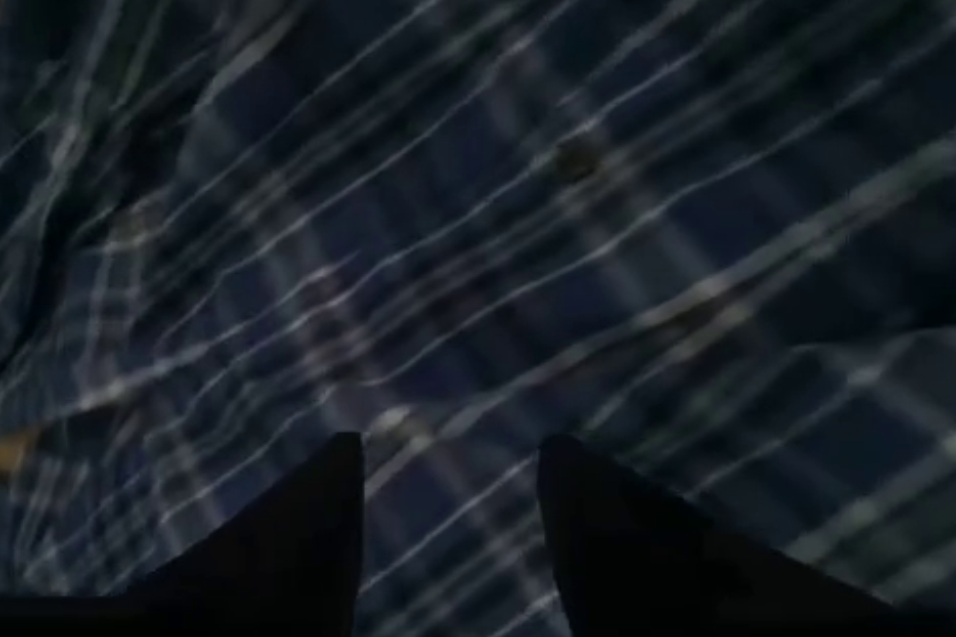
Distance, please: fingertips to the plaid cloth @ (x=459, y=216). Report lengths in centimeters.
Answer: Around 13.3 centimeters.
